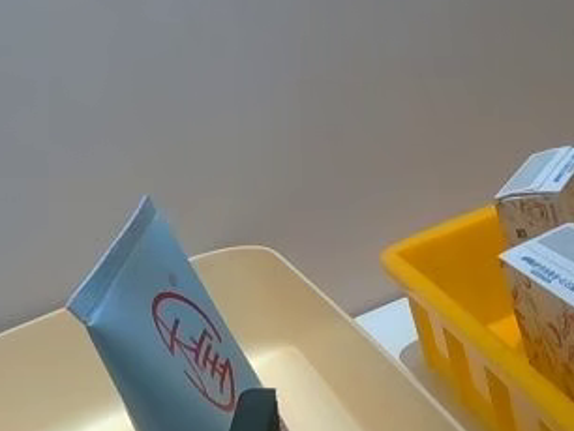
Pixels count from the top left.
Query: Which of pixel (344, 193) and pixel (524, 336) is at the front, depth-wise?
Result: Pixel (524, 336)
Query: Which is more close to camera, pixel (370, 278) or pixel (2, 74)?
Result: Pixel (2, 74)
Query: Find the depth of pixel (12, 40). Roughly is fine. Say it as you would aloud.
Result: Forty-three centimetres
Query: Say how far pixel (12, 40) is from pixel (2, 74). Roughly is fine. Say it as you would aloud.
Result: Two centimetres
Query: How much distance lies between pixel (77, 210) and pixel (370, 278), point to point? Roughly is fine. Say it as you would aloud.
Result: Nineteen centimetres
